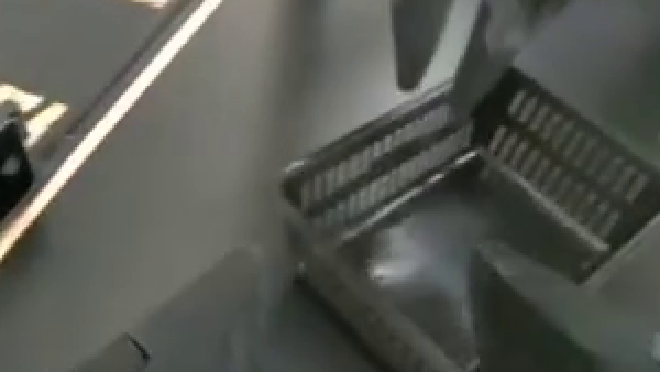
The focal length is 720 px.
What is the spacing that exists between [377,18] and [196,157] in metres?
0.170

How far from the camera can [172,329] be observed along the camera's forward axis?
7.9 centimetres

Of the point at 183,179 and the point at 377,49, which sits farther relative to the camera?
the point at 377,49

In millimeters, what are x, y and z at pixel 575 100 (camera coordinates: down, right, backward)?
(-52, 147, -434)

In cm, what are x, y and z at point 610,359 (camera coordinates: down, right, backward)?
(1.7, 2.7, -7.0)

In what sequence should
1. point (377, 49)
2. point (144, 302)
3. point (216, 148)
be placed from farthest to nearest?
1. point (377, 49)
2. point (216, 148)
3. point (144, 302)

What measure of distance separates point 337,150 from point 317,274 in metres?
0.053

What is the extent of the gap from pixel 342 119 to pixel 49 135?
15.3 cm

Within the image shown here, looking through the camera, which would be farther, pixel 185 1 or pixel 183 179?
pixel 185 1

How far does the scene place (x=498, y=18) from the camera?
26.6 cm

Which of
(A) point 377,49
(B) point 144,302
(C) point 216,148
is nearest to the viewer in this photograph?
(B) point 144,302

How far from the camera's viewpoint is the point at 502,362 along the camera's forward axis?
93 mm

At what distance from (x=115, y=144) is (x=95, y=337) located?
0.110 metres

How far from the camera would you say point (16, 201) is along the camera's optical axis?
1.019ft

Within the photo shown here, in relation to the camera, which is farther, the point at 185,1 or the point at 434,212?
the point at 185,1

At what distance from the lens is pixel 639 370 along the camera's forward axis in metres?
0.067

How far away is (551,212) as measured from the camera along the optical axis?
14.51 inches

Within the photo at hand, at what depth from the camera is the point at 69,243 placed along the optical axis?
319 millimetres

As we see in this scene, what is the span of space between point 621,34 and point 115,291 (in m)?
0.371

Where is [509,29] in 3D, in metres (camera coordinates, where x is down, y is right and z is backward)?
(-0.059, 0.067, -0.270)

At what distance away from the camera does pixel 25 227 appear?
319mm

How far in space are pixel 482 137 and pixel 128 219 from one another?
181 millimetres

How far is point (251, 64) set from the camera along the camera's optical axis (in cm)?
42.0
